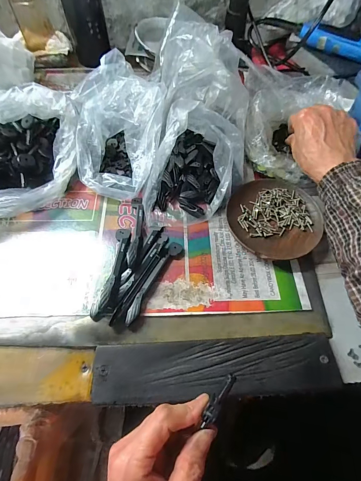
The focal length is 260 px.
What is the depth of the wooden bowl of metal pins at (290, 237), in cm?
33.1
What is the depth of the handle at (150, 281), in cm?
29.1
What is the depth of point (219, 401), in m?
0.208
